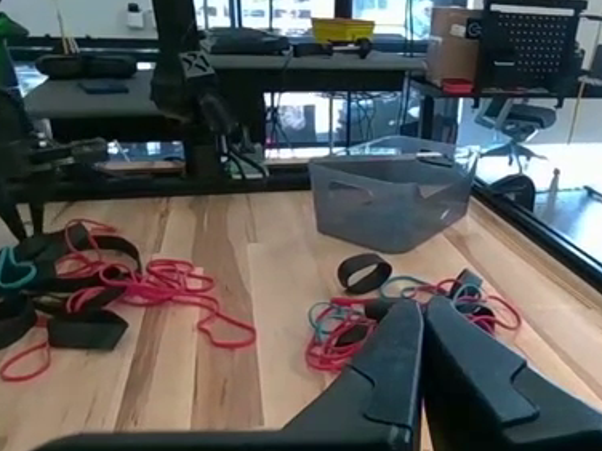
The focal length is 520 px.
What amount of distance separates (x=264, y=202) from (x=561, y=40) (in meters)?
2.09

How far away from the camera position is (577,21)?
85.14 inches

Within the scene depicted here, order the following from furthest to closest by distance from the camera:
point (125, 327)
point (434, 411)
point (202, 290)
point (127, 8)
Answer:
point (127, 8)
point (202, 290)
point (125, 327)
point (434, 411)

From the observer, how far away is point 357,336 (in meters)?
0.38

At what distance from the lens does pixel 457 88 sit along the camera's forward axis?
2341 millimetres

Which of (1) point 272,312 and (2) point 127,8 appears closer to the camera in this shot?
(1) point 272,312

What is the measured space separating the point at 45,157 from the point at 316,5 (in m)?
3.12

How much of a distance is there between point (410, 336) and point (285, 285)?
40.7 cm

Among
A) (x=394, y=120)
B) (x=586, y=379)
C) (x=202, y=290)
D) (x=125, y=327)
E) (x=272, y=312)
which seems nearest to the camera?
(x=586, y=379)

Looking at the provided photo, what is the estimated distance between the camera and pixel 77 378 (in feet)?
1.22

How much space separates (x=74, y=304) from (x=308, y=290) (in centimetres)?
18.7

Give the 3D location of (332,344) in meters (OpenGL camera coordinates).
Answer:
(0.024, -0.088, -0.384)

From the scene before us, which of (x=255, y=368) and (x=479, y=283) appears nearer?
(x=255, y=368)

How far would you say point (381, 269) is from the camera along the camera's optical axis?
471mm

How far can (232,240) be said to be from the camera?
0.58 metres

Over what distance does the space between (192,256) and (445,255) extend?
0.859 feet

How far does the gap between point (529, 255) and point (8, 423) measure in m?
0.47

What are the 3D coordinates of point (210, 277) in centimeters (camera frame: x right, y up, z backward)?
(-8.2, -4.9, -50.1)

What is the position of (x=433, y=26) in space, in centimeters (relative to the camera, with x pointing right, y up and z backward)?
(62.7, 94.5, -240.8)

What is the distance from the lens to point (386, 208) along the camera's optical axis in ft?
1.72

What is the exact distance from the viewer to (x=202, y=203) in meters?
0.70

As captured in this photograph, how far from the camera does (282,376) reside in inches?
14.29

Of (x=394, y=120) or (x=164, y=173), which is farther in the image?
(x=394, y=120)
